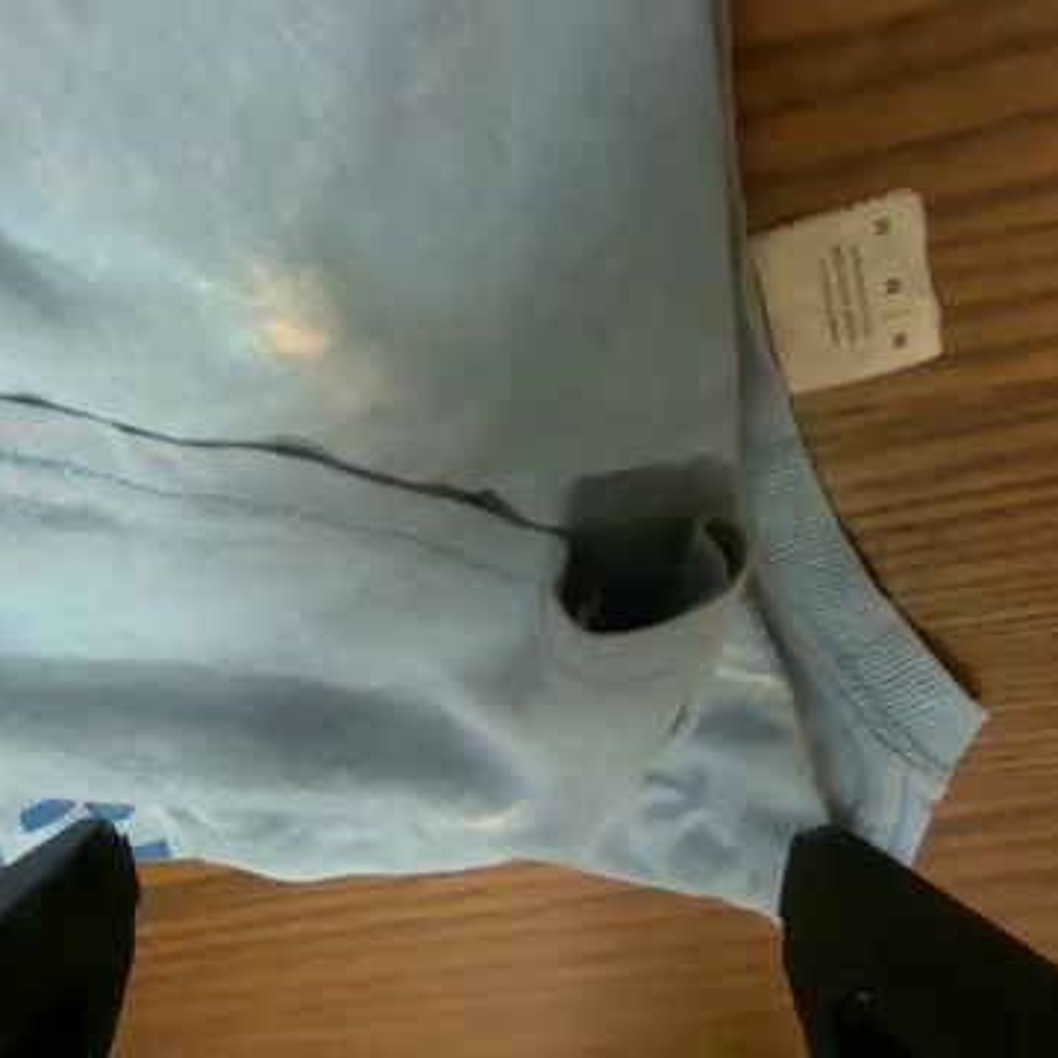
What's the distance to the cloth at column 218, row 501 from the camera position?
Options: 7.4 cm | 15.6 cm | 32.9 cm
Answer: 15.6 cm
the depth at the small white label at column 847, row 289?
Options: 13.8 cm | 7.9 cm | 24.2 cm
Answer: 13.8 cm
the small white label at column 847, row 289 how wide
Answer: 2.3 cm
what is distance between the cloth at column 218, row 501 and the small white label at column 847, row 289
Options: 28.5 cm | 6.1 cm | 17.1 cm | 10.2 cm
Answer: 10.2 cm
